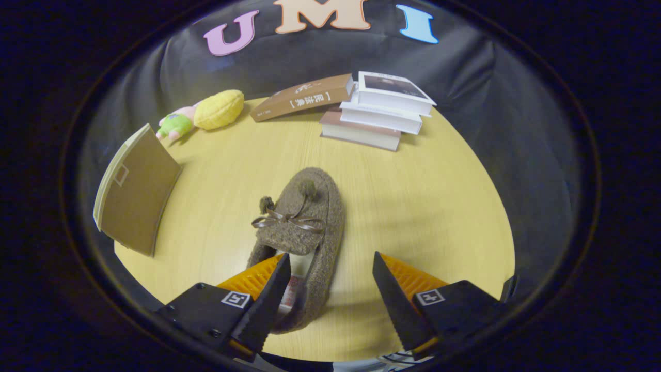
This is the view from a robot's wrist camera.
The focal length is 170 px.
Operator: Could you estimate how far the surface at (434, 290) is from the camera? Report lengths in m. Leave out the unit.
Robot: 0.068
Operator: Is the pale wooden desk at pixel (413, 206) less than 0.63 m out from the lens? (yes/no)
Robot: yes
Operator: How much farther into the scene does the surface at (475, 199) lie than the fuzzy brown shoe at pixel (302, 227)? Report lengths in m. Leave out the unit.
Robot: 0.111
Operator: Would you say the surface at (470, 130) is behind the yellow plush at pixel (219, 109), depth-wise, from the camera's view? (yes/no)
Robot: yes
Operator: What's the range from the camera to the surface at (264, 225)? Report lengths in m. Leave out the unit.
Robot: 0.158
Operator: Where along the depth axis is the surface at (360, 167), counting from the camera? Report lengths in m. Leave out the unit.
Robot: 0.306
